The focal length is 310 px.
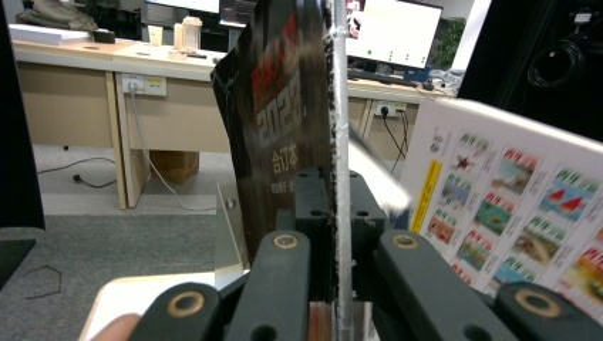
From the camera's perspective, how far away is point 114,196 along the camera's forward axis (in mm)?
1616

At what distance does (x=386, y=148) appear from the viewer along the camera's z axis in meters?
1.695

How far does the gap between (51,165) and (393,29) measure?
2.144 meters

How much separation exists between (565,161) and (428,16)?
1901 mm

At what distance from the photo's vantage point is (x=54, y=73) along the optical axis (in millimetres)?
1197

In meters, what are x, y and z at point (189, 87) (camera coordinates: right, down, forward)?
(-0.483, -0.366, 1.341)

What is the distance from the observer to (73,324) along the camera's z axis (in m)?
0.970

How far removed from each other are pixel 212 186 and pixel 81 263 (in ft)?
2.601

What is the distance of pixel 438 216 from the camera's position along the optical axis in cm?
27.8

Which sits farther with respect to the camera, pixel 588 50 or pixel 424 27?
pixel 424 27

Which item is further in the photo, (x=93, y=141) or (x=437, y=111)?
(x=93, y=141)

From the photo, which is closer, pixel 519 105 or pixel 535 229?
pixel 535 229

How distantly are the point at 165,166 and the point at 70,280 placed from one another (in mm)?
795

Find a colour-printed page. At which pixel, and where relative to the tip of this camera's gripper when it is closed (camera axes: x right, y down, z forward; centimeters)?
(512, 206), offset (14.6, 1.9, 11.0)

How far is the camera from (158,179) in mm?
1827

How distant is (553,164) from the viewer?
19.9 centimetres

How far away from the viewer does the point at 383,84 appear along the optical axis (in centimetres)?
166.7

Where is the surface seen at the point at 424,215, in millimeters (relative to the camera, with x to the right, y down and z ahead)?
(117, 42, 292)
